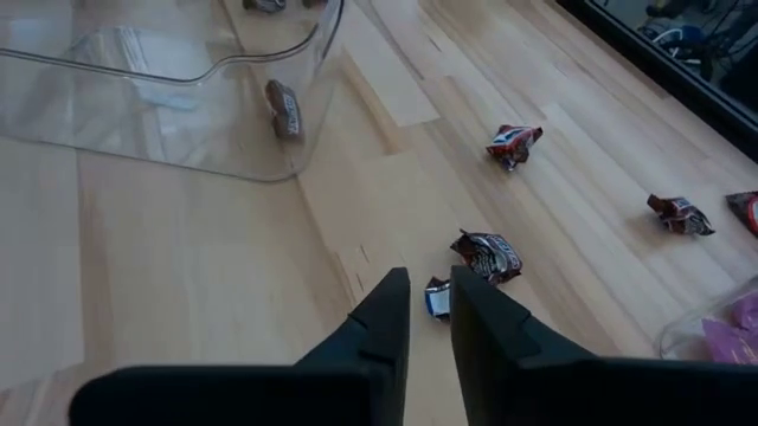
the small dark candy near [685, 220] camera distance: 26.6cm.
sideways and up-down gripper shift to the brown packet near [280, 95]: 8.8cm to the left, then 3.9cm up.
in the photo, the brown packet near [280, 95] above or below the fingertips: Above.
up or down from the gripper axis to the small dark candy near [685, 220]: Down.
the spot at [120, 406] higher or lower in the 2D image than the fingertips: Lower.
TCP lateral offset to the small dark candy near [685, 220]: 20.0cm to the right.
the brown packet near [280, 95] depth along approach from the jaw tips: 20.4cm.
